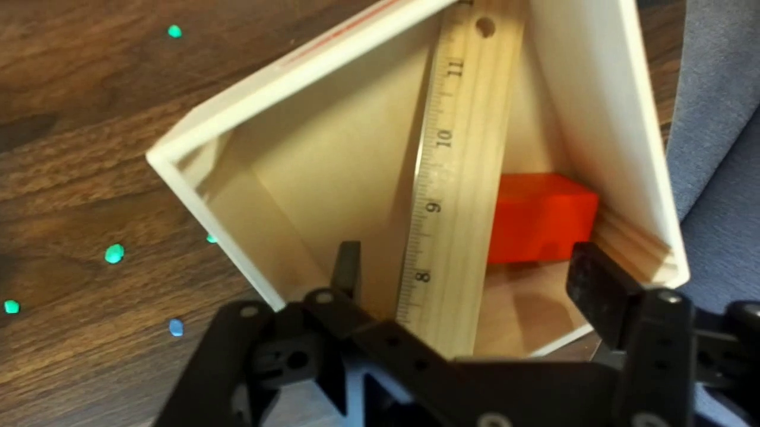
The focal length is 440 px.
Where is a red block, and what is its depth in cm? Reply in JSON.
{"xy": [540, 219], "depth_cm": 17.4}
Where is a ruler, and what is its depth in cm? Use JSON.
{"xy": [456, 195], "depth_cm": 15.6}
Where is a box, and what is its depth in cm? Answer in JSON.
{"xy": [584, 88], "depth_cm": 15.3}
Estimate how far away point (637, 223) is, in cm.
16.7
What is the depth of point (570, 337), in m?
0.163
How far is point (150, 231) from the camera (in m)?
0.182
